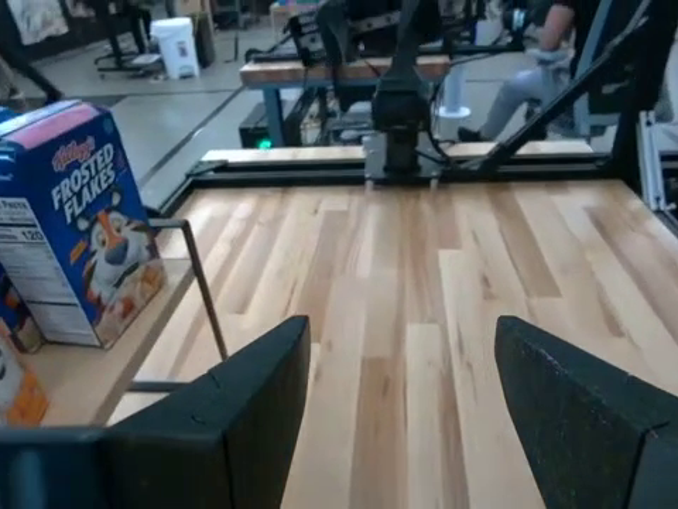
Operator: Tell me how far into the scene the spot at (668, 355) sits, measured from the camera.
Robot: About 41.5 centimeters.
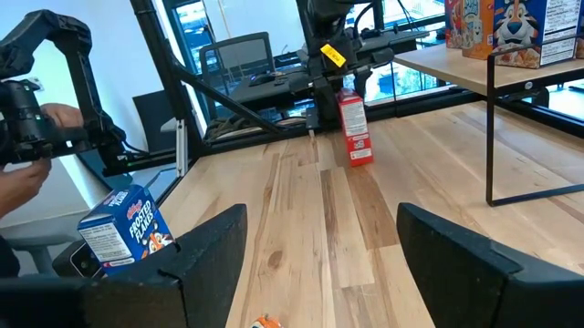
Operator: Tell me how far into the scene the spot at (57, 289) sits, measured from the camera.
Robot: About 3.5 centimeters.
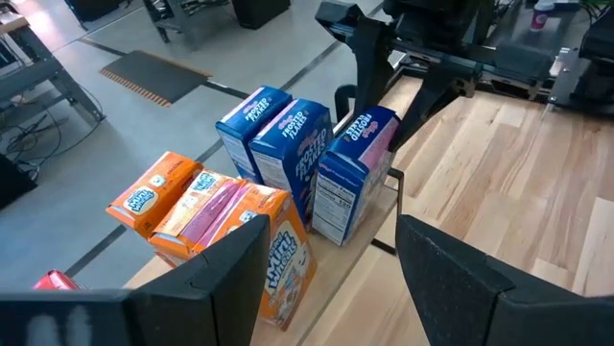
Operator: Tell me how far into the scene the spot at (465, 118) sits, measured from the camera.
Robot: About 62.7 centimeters.
